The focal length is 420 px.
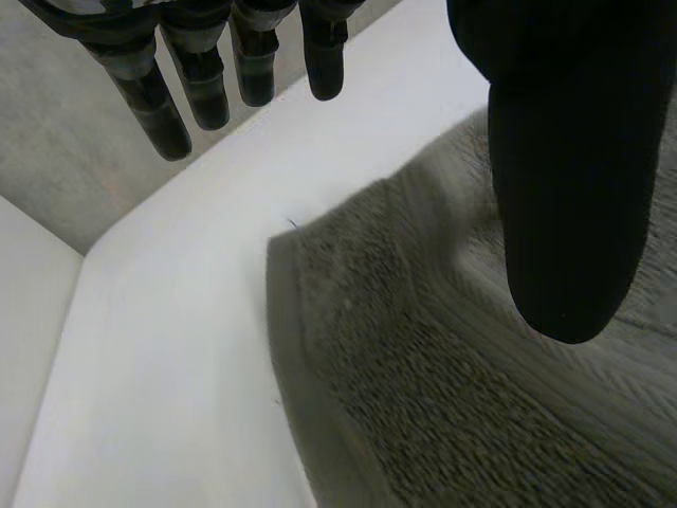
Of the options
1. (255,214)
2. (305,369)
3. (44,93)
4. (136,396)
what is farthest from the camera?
(44,93)

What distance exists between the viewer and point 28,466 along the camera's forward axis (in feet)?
0.934

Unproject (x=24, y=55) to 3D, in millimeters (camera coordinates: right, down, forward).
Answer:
(-337, -217, 442)

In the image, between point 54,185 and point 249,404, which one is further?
point 54,185

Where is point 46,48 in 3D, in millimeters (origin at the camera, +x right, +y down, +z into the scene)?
(-317, -226, 445)

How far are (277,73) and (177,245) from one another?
0.277 m

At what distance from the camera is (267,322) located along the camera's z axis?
9.87 inches

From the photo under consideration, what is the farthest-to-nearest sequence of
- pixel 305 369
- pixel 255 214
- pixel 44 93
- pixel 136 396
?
pixel 44 93 > pixel 255 214 > pixel 136 396 > pixel 305 369

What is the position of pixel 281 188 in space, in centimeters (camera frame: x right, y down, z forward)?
(-5.0, -6.0, 36.3)

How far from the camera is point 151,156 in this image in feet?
1.748

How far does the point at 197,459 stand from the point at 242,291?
11.2 centimetres

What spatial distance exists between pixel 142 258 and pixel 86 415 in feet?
0.576

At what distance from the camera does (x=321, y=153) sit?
0.368 meters

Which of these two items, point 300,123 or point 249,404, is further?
point 300,123

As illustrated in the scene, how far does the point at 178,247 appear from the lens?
0.395 metres

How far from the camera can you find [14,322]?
1.234 ft

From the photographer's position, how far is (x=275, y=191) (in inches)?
14.39

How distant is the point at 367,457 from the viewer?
16.3cm

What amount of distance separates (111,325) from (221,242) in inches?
4.81

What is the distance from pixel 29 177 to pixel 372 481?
546mm

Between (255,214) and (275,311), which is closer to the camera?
(275,311)

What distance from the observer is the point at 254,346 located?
0.242 meters

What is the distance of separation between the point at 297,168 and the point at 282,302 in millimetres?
161
